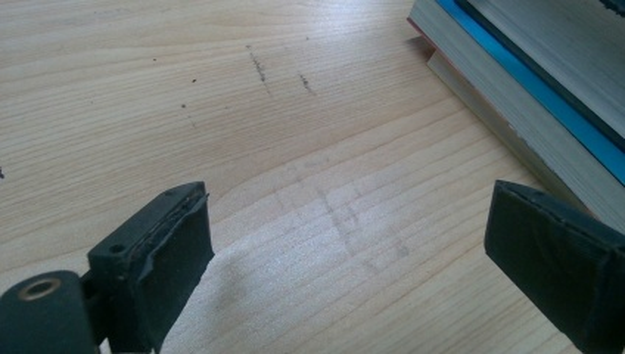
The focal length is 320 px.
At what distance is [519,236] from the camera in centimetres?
8.1

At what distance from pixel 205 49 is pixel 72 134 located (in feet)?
0.266

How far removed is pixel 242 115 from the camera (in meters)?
0.164

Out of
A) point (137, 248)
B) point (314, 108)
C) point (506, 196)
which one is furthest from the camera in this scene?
point (314, 108)

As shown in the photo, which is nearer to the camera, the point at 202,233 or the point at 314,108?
the point at 202,233

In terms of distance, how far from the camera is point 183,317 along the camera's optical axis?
119mm

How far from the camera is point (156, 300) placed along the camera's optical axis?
0.066 m

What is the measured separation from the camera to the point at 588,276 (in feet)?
0.206

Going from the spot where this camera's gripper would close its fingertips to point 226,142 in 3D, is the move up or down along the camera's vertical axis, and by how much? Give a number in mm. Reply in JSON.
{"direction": "up", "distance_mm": 24}

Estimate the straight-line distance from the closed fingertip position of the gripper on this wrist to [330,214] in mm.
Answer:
32

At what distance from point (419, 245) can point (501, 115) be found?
0.079 metres

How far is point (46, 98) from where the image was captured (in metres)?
0.157

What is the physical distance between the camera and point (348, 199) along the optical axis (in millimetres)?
148

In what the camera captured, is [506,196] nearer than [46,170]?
Yes

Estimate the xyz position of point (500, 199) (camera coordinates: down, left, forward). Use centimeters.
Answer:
(0.6, -5.1, 8.7)

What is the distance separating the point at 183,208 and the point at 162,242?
1.2cm

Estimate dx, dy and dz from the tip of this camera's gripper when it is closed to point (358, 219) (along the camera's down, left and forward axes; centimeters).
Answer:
(1.1, -1.1, 3.1)

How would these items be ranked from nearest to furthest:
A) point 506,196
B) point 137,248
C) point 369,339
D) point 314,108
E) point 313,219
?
1. point 137,248
2. point 506,196
3. point 369,339
4. point 313,219
5. point 314,108

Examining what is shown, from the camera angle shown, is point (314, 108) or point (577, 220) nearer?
point (577, 220)

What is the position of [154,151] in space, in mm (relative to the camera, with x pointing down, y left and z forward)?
(-12, 75, 150)

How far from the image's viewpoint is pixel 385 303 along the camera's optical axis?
129 mm

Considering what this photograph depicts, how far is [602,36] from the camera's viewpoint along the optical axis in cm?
12.9

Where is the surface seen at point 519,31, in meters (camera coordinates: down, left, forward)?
(-0.071, -0.100, 0.154)

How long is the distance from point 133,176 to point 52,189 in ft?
0.107

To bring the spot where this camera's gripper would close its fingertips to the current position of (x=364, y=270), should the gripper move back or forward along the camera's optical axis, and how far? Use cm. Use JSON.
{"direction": "forward", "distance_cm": 2.1}

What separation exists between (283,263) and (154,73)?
123mm

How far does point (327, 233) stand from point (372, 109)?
7.5 centimetres
